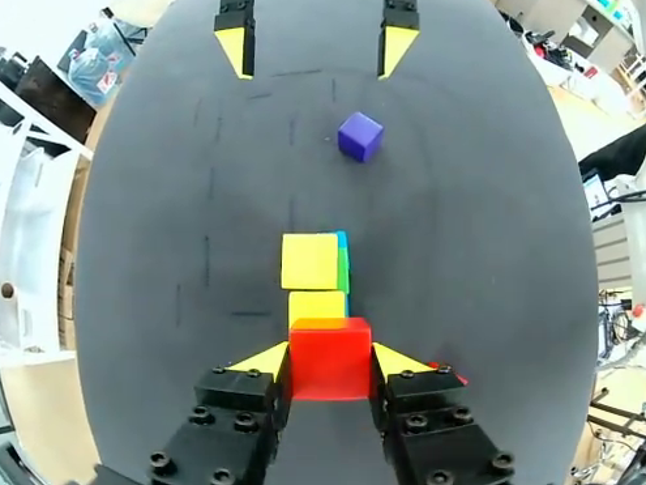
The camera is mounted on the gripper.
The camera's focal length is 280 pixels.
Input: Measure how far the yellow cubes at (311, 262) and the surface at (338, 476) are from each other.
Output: 0.225 meters
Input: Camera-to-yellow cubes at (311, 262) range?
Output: 0.151 meters
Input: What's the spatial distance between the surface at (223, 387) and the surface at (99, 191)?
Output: 0.350 meters
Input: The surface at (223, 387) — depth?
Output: 0.066 meters
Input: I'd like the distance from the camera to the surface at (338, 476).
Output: 0.198 meters
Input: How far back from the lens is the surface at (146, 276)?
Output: 0.244 meters
